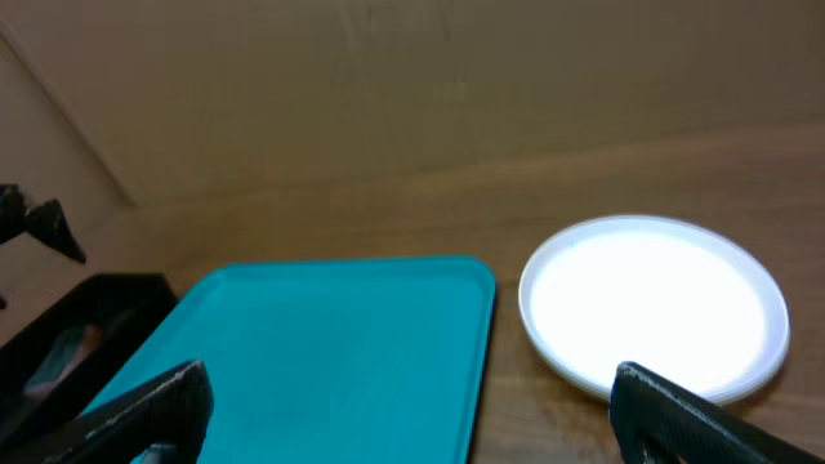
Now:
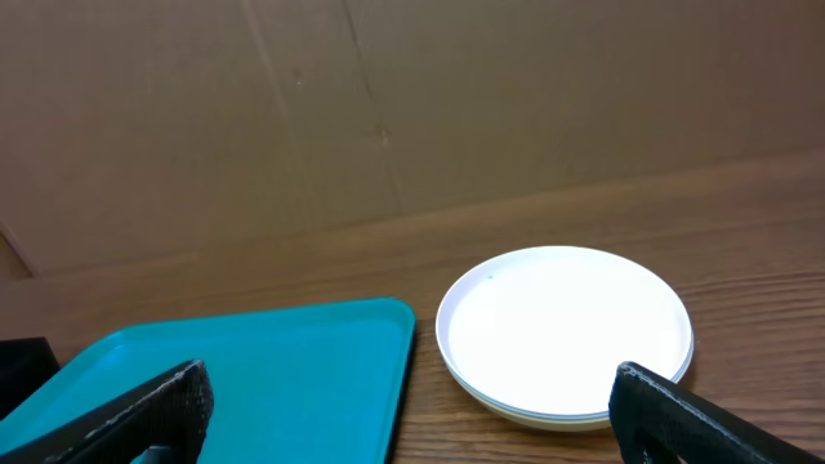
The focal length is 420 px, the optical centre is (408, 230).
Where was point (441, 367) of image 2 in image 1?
[521, 332]
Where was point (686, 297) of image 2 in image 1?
[787, 281]
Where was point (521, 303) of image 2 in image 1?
[602, 274]
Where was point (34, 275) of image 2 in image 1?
[133, 205]
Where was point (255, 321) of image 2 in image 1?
[341, 271]
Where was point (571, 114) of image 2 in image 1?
[672, 60]
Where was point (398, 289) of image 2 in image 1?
[476, 247]
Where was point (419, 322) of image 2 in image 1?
[499, 286]
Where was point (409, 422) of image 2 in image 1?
[492, 383]
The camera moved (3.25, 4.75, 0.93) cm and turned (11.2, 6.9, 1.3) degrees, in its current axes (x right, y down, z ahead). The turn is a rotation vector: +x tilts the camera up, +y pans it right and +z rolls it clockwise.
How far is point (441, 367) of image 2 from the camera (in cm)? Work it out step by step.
Same point in image 1: (521, 332)
Lens distortion: small
Corrected for the turn = (521, 332) rotated by (-11.2, -6.9, -1.3) degrees = (477, 418)
Parallax in y = 418 - 367 = 51 px
Pixels from centre = 418 - 230 = 188 px
Depth = (focal length · move down - pixels from centre · move ahead) / parallax = (420 · 4.75 - 188 · 0.93) / 51 = (1995 - 174.84) / 51 = 1820.16 / 51 = 35.7 cm
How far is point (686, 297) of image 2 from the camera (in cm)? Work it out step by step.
Same point in image 1: (787, 281)
Lens distortion: small
Corrected for the turn = (787, 281) rotated by (-11.2, -6.9, -1.3) degrees = (718, 351)
Parallax in y = 351 - 297 = 54 px
Pixels from centre = 351 - 230 = 121 px
Depth = (focal length · move down - pixels from centre · move ahead) / parallax = (420 · 4.75 - 121 · 0.93) / 54 = (1995 - 112.53) / 54 = 1882.47 / 54 = 34.9 cm
